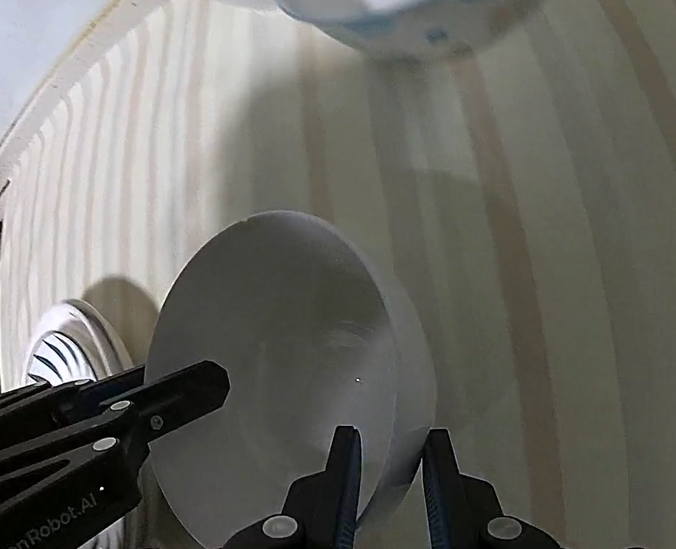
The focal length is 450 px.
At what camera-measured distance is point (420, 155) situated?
20.1 centimetres

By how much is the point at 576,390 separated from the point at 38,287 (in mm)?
485

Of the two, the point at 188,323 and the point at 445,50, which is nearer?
the point at 188,323

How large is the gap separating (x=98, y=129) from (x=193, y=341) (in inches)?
12.52

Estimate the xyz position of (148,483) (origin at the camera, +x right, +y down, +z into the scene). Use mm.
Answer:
(-125, 127, 245)

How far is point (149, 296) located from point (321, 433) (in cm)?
18.5

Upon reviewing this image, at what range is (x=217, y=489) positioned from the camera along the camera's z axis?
0.463ft

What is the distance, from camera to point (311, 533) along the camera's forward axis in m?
0.070

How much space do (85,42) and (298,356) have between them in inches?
16.30

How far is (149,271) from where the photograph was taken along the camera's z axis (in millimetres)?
293

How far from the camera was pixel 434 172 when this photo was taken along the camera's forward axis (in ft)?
0.647

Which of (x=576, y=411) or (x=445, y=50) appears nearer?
(x=576, y=411)

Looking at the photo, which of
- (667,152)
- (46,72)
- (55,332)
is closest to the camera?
(667,152)

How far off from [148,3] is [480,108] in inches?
13.28

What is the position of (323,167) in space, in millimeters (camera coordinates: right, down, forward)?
(-8, -55, 228)

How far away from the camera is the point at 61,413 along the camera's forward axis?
141mm

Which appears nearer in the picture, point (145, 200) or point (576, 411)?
point (576, 411)

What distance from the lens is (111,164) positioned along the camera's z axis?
1.124 ft

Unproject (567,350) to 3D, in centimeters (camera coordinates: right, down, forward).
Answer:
(9.0, 2.8, 15.8)

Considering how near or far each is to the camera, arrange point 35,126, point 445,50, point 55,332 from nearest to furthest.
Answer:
1. point 445,50
2. point 55,332
3. point 35,126

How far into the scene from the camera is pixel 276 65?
0.258m

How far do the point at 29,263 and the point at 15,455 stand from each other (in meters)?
0.432

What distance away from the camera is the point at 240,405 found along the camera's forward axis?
0.161 meters
